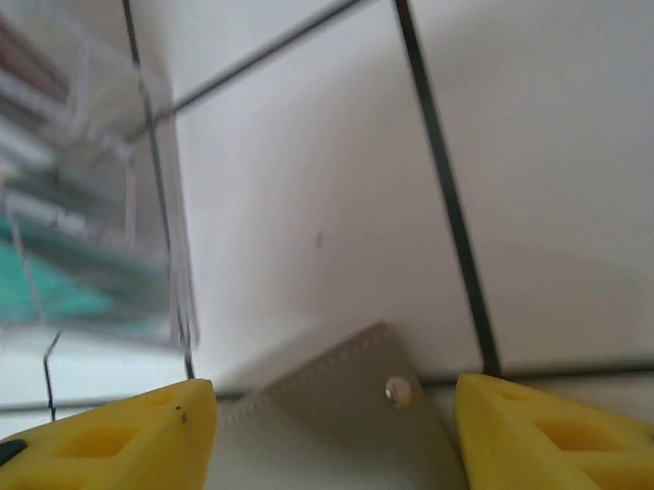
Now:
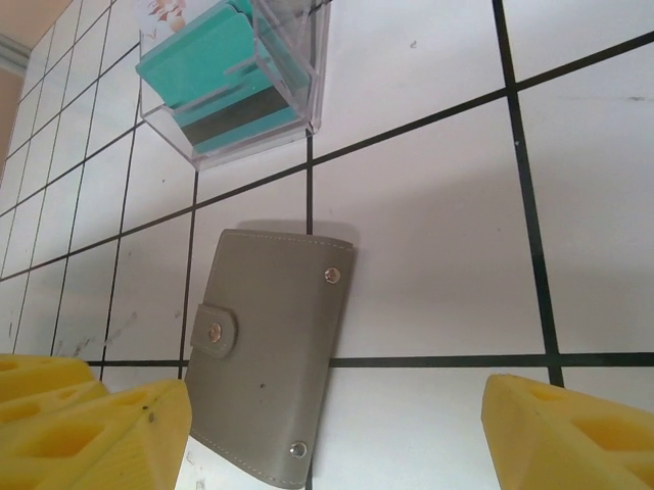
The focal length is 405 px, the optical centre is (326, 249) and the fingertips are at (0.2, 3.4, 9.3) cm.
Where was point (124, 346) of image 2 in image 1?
out of view
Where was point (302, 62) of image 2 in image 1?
[146, 253]
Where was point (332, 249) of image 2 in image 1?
out of view
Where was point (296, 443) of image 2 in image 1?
out of view
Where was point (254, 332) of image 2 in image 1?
out of view
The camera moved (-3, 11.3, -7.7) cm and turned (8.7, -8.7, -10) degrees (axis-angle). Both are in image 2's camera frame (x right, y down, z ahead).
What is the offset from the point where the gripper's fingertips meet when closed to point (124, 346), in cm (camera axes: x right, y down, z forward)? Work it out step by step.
In image 1: out of view, so can't triangulate
Depth ≈ 28.5 cm
Right of the camera ≈ -14.4 cm
Down from the camera ≈ 6.9 cm
Offset = (right, down, depth) - fingertips = (-14.4, 6.9, 28.5) - (0.2, 3.4, 9.3) = (-14.6, 3.5, 19.2) cm
Between the fingers? no
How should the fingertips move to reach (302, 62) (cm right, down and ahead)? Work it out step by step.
In image 1: (146, 253)
Lens distortion: small
With the camera's turn undone = (146, 253) rotated by (-8.7, 8.7, 10) degrees = (211, 288)
Parallax in y = 288 - 62 = 226 px
Pixels from centre = 288 - 249 = 39 px
Depth = (focal length × move down - pixels from centre × move ahead) / parallax = (405 × 11.3 - 39 × (-7.7)) / 226 = (4576.5 - (-300.3)) / 226 = 4876.8 / 226 = 21.6 cm
Right of the camera = (x - centre x) × depth / focal length = (302 - 326) × 21.6 / 405 = -1.3 cm
Down from the camera = (y - centre y) × depth / focal length = (62 - 249) × 21.6 / 405 = -10.0 cm
Offset = (right, down, depth) - fingertips = (-1.3, -10.0, 21.6) - (0.2, 3.4, 9.3) = (-1.5, -13.4, 12.3) cm
Between the fingers? no
